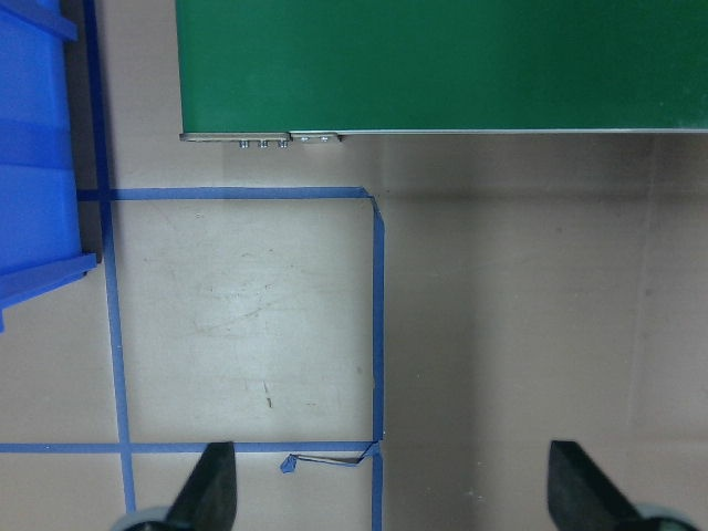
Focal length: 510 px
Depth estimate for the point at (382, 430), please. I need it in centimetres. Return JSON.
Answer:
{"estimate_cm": 48.7}
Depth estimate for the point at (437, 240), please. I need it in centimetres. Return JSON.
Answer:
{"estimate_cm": 45.8}
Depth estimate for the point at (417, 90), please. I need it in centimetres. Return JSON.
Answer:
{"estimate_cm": 36.9}
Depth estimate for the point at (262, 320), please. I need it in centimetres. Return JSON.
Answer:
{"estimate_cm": 46.9}
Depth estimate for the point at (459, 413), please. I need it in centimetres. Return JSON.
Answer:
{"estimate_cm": 48.5}
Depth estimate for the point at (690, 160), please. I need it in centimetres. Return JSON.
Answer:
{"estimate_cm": 44.8}
